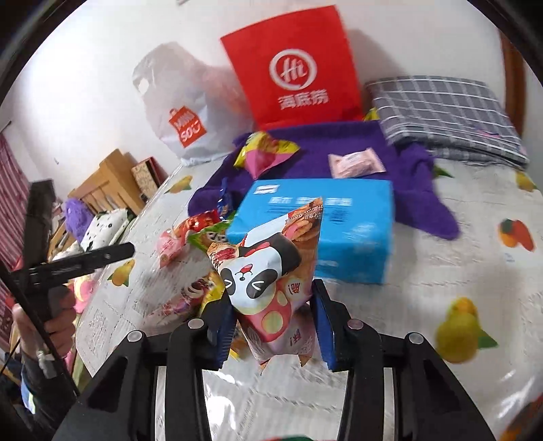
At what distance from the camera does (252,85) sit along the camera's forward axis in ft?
1.12

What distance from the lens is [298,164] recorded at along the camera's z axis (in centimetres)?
34.4

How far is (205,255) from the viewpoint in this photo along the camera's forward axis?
0.28 metres

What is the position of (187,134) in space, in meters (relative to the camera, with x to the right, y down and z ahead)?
(-0.211, -0.231, 0.430)

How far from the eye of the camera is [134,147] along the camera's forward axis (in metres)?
0.72

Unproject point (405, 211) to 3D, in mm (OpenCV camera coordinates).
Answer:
(145, -21, 201)

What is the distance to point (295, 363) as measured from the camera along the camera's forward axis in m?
0.15

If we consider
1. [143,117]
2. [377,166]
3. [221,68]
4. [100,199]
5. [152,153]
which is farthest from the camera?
[100,199]

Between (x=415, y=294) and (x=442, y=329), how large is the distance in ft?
0.15

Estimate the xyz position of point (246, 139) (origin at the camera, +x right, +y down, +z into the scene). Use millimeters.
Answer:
(-62, -196, 413)

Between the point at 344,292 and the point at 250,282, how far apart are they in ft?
0.42

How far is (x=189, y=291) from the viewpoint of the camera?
20.9cm

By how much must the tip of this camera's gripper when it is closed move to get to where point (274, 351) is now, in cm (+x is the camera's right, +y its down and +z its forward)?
(-0.2, 2.5, -3.5)

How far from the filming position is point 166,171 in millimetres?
789

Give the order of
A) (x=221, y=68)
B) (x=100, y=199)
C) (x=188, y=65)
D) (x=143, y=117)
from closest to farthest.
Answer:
(x=188, y=65), (x=221, y=68), (x=143, y=117), (x=100, y=199)

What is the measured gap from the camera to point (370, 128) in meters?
0.32

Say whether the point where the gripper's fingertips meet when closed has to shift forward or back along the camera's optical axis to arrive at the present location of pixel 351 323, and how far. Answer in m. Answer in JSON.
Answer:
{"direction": "back", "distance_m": 0.054}

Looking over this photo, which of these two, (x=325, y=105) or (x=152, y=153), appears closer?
(x=325, y=105)

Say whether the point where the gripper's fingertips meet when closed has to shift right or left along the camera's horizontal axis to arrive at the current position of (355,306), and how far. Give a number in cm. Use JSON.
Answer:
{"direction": "right", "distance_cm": 7.2}

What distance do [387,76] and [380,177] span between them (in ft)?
1.00

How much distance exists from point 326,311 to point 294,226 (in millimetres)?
43

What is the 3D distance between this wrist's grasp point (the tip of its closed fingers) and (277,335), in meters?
0.04

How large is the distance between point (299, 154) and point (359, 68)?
27.5 cm

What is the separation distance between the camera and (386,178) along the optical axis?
0.838 ft

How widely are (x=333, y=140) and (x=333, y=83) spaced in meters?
0.11

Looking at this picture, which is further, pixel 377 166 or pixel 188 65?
pixel 188 65

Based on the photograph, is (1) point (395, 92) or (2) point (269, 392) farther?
(1) point (395, 92)
